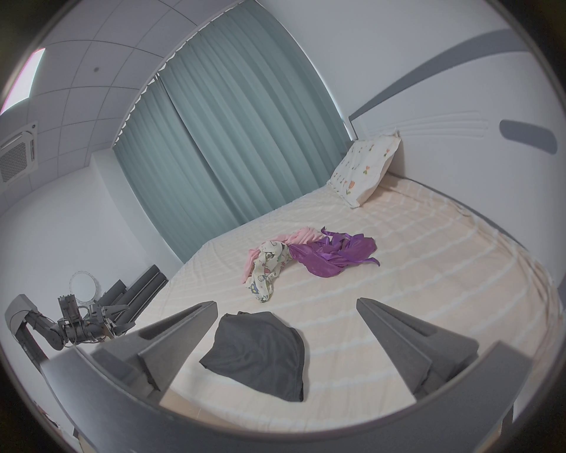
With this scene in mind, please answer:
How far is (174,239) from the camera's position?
2408 mm

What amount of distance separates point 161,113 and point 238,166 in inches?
56.31

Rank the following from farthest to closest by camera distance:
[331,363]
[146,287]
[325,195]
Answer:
[146,287]
[325,195]
[331,363]

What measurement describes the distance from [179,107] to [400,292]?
100.51 inches

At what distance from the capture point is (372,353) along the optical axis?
0.710ft

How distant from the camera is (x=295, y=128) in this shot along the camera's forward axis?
142.0cm

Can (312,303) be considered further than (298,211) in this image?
No

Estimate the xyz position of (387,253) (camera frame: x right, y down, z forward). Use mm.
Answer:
(314, 79, 401)

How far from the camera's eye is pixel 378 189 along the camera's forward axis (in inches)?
28.57

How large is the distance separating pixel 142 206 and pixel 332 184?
3148 mm

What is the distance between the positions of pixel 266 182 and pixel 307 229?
1244 mm

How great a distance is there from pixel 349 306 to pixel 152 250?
310.7 cm

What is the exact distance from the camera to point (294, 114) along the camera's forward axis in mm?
1354

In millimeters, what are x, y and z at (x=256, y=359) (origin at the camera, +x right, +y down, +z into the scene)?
(-61, 313, 292)

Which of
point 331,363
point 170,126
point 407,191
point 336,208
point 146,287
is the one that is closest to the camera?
point 331,363

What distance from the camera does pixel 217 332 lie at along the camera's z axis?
43.1cm

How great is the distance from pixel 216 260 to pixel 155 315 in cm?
60.8

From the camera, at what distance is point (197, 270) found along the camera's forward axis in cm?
110.4

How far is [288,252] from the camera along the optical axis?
61.2 centimetres

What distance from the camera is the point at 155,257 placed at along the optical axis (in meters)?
2.216

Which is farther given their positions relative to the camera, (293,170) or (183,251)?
(183,251)

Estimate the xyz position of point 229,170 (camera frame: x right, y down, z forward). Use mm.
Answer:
(-643, -688, 1720)

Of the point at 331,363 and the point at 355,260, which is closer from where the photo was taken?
the point at 331,363
